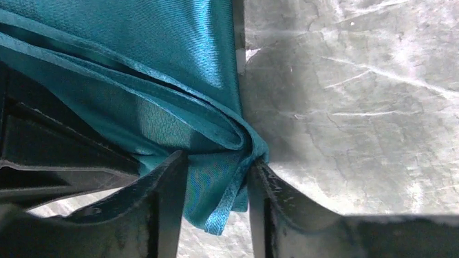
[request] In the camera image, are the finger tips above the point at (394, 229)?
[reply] Yes.
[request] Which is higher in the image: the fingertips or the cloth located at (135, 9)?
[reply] The cloth located at (135, 9).
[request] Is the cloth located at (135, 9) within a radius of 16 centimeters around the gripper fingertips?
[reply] Yes.
